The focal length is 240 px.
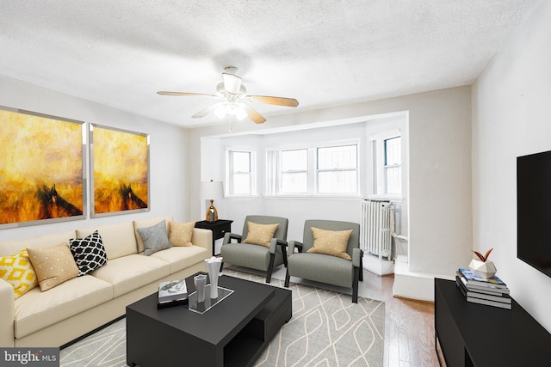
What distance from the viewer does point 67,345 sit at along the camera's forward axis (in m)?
2.01

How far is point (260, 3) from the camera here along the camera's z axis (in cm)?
146

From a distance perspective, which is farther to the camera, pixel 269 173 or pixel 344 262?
pixel 269 173

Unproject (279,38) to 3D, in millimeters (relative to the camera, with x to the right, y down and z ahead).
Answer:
(29, -1105, 1809)

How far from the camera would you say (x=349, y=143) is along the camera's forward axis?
4.52m

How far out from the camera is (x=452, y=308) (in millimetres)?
1554

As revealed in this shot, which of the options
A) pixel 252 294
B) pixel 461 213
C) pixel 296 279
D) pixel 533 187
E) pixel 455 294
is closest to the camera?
pixel 533 187

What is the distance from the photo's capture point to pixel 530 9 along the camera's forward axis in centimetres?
151

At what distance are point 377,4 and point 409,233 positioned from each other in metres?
2.49

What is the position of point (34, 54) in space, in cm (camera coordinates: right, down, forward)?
(-206, -110, 204)

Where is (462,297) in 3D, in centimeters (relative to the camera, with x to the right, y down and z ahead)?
(133, 81, 169)

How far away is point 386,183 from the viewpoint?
4.05m

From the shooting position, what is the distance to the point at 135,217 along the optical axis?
12.3 ft

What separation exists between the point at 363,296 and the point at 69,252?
129 inches

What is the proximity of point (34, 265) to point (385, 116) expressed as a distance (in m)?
4.12

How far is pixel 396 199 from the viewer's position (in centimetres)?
373

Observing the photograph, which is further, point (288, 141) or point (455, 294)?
point (288, 141)

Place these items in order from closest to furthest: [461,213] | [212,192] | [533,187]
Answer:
[533,187] → [461,213] → [212,192]

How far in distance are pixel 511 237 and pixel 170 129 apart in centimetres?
471

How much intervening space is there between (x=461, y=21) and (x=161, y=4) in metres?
2.00

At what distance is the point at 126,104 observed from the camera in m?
3.32

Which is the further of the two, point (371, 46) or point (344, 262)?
point (344, 262)

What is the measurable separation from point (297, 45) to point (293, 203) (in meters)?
3.44
